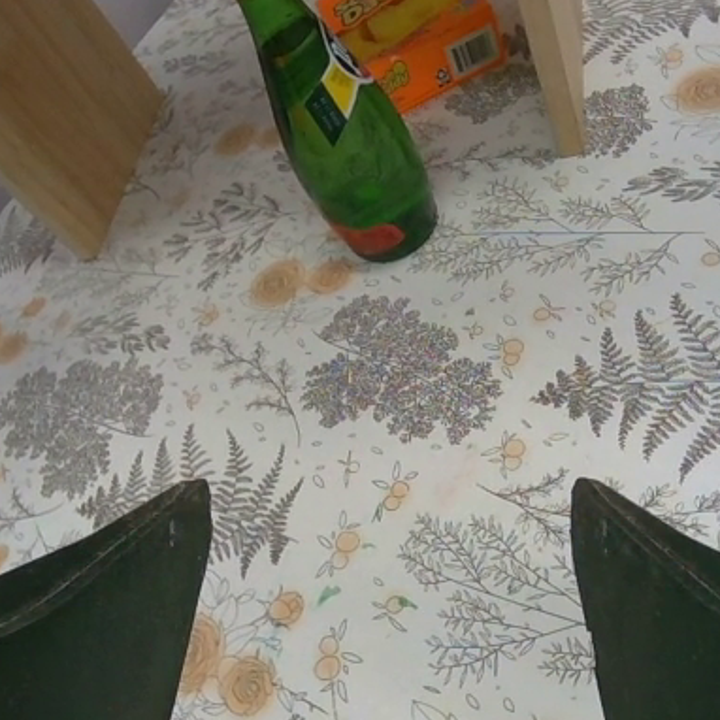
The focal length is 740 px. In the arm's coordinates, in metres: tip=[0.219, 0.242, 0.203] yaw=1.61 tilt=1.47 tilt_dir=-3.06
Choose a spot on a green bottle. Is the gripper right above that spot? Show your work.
Green bottle: at (359, 164)
Where the gripper would land: (576, 697)
Offset right in the image: about -0.064 m
Offset up in the image: about 0.259 m
Image right, in the arm's axes = (cos(yaw), sin(yaw)) = (cos(1.61), sin(1.61)) = (-0.039, 0.999)
Image up, in the arm's axes = (-sin(yaw), cos(yaw)) = (-0.999, -0.039)
Move = offset right * image right + offset up * image up = -0.064 * (-0.039, 0.999) + 0.259 * (-0.999, -0.039) = (-0.256, -0.074) m
Target = tip + move = (0.219, 0.242) + (-0.256, -0.074) = (-0.037, 0.168) m
Length of the move = sqrt((-0.256)^2 + (-0.074)^2) = 0.266 m
Lined up (within 0.02 m)? 0.266 >= 0.02, so no
